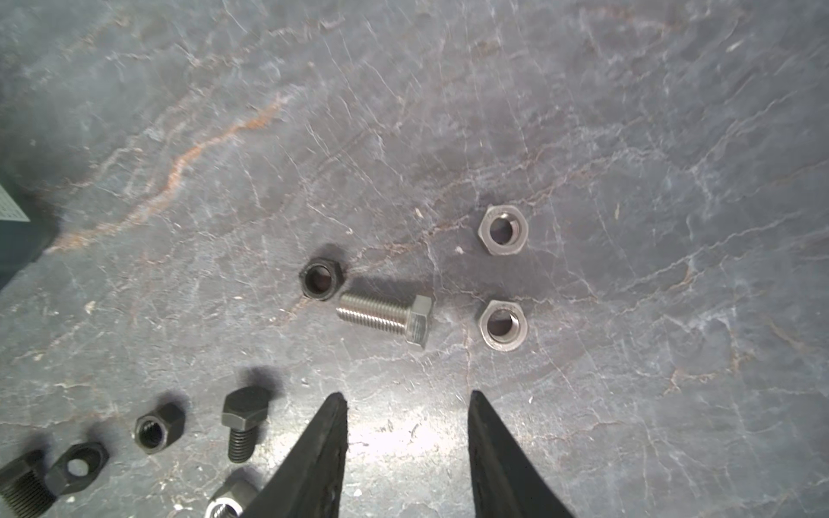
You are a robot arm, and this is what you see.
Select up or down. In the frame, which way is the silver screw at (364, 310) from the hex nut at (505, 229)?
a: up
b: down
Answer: b: down
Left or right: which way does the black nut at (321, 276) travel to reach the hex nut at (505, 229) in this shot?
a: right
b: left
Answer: a: right
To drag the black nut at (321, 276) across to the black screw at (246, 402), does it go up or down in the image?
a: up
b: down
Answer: b: down
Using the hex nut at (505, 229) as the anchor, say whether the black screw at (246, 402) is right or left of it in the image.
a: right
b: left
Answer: b: left
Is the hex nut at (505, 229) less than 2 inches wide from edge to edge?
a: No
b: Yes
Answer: b: Yes
